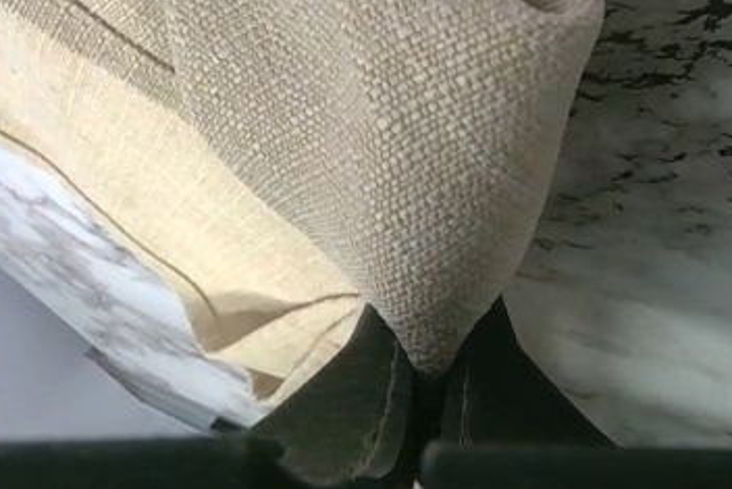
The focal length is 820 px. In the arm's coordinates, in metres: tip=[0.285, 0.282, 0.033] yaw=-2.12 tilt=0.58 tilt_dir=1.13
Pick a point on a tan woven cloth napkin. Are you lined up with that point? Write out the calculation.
Tan woven cloth napkin: pixel (292, 32)
Where the gripper would land: (498, 225)
Gap right in the picture ≈ -0.014 m
Gap up in the picture ≈ 0.063 m
Picture right, in the arm's axes = (cos(yaw), sin(yaw)) = (cos(-2.12), sin(-2.12)) = (-0.522, -0.853)
Picture up, in the arm's axes = (-sin(yaw), cos(yaw)) = (0.853, -0.522)
Move = gap right · picture right + gap up · picture up = -0.014 · (-0.522, -0.853) + 0.063 · (0.853, -0.522) = (0.061, -0.021) m
New position = tip + move = (0.285, 0.282) + (0.061, -0.021) = (0.346, 0.261) m
Distance to move = √(0.061² + (-0.021)²) = 0.065 m
Lined up (within 0.02 m)? 0.065 ≥ 0.02, so no
